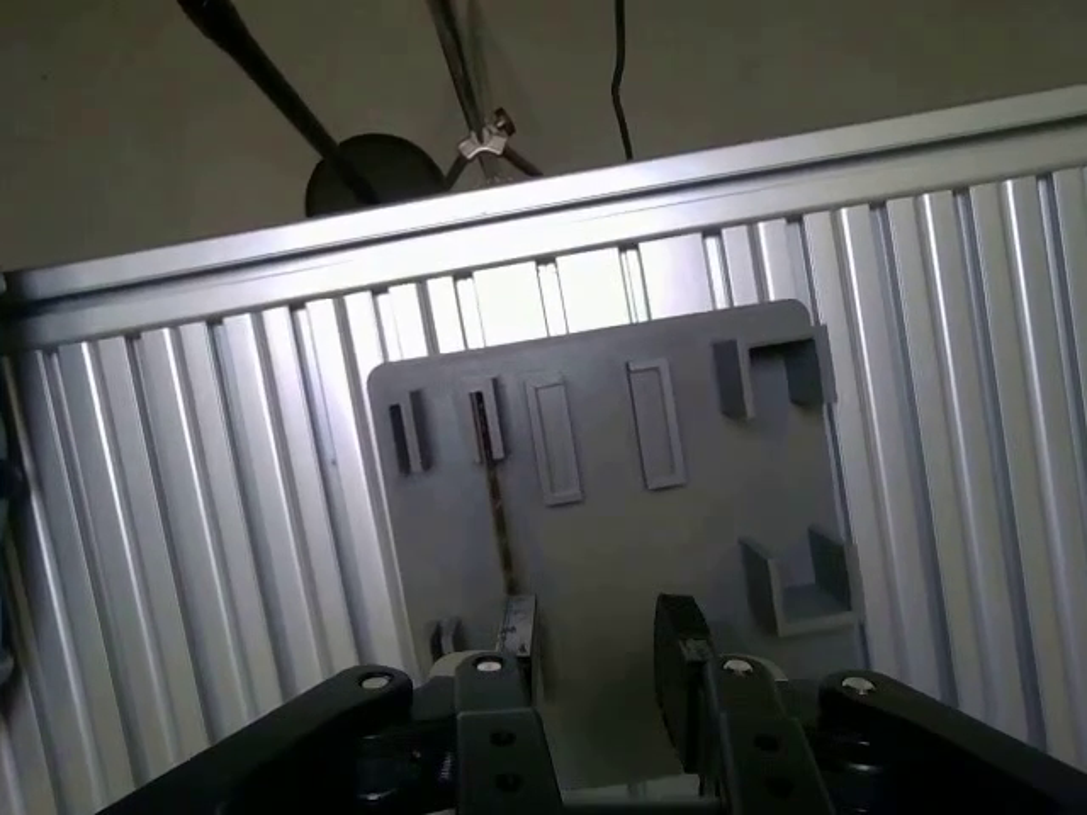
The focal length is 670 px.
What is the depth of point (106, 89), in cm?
106.1
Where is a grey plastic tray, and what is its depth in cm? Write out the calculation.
Pixel: (663, 449)
Edges: (592, 331), (663, 774)
Span in the image = √((663 − 592)² + (774 − 331)²) = 449 px
Actual span ≈ 21.5 cm
Depth = focal length × actual span ÷ span in the image = 670 × 21.5 ÷ 449 = 32.1 cm
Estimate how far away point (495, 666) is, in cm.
11.6
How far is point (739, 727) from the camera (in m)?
0.092
